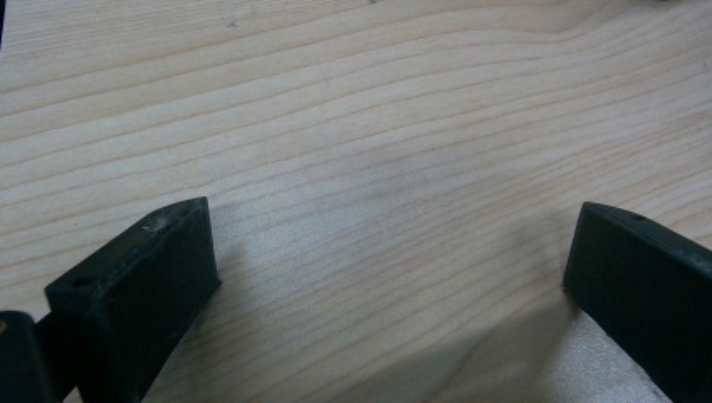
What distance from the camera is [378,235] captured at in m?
0.102

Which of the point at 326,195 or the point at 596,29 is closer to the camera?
the point at 326,195

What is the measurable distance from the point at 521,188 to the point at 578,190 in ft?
0.056

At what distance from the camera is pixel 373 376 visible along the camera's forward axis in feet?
0.286

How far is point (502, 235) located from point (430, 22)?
3.41 inches

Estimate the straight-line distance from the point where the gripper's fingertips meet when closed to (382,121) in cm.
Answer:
3.4

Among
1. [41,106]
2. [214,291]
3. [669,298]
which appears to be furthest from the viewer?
[41,106]

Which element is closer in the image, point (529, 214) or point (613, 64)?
point (529, 214)

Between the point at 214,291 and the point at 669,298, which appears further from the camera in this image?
the point at 214,291

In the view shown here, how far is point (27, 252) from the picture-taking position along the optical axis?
0.099 meters

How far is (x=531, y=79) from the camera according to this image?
4.97 inches

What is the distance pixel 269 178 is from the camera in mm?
110

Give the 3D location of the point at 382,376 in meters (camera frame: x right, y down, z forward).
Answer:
(0.006, 0.042, 0.087)

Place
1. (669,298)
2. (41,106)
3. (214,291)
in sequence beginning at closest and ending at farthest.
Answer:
(669,298), (214,291), (41,106)

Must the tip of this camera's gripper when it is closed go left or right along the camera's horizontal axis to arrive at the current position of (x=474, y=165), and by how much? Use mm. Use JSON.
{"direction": "right", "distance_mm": 27}

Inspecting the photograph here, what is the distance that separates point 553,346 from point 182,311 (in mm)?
87

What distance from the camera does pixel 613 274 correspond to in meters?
0.073

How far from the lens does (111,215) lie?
10.4 cm

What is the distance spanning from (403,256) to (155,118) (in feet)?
0.299

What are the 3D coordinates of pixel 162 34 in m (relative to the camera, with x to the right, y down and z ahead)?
(-0.072, -0.062, 0.135)

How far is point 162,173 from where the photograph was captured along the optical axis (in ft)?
0.361

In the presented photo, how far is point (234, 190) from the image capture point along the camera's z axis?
0.108 m

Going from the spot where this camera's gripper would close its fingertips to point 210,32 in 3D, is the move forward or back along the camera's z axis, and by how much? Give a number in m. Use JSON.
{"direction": "forward", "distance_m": 0.022}

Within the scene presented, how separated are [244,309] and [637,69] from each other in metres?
0.153

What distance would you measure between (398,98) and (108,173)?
3.71 inches

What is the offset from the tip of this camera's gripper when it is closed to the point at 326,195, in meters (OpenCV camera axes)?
(-0.018, -0.009, -0.006)

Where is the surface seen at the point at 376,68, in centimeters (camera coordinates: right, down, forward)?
(0.7, -4.7, 12.8)
